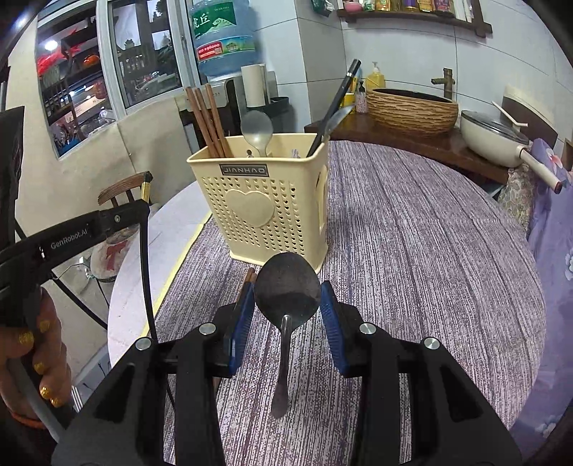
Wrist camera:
Question: Quick one: depth of the cream perforated plastic holder near column 261, row 204, in millimeters? Digits only.
Answer: 212

Question: the depth at the spot at column 137, row 302, in millimeters? Digits only.
Answer: 258

Question: From this vantage point, how far off is the dark metal spoon near column 287, row 292, in millimeters? Digits only.
Answer: 115

